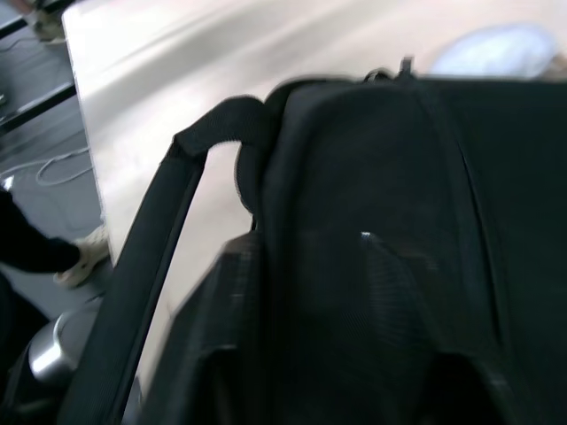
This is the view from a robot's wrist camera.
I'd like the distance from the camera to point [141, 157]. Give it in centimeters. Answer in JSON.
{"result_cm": 31}
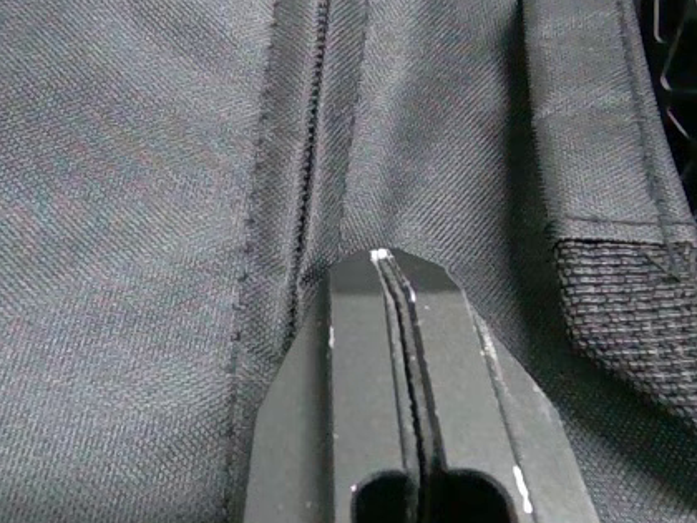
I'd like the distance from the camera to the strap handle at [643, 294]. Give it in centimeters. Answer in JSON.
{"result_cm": 9}
